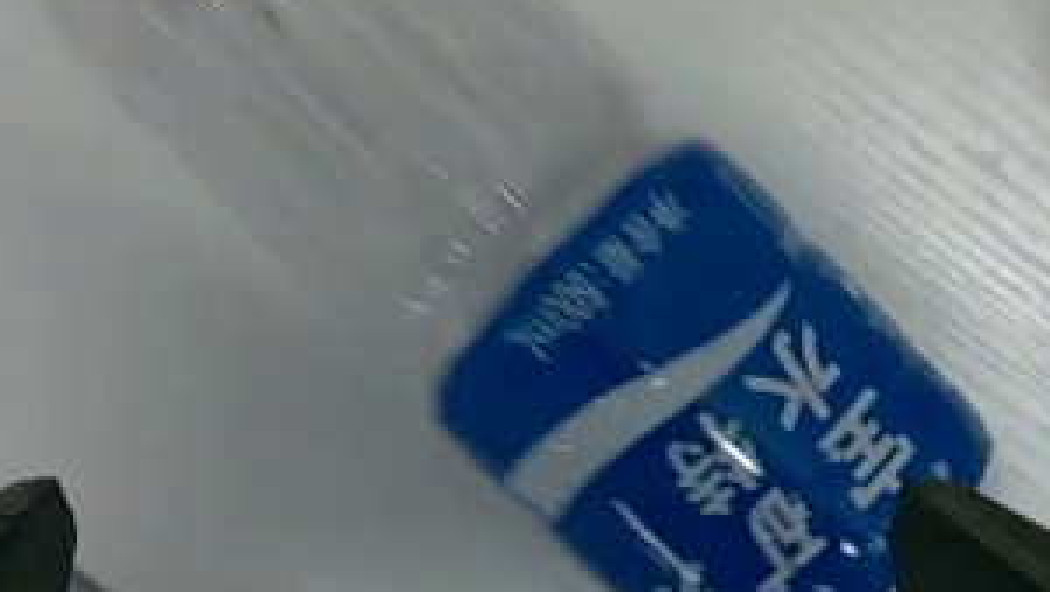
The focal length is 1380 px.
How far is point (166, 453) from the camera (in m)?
0.28
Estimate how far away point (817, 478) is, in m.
0.19
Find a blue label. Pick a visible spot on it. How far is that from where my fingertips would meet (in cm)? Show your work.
Where the fingertips would meet: at (474, 517), depth ≈ 14.9 cm
Blue label: at (691, 394), depth ≈ 19.4 cm
Forward = object depth - fingertip depth = 19.4 - 14.9 = 4.5 cm
Right of the fingertips ≈ 3.0 cm
Down from the fingertips ≈ -1.0 cm
Total distance = sqrt(forward^2 + right^2 + down^2) = sqrt(4.5^2 + 3.0^2 + (-1.0)^2) = 5.5 cm
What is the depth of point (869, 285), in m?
0.25
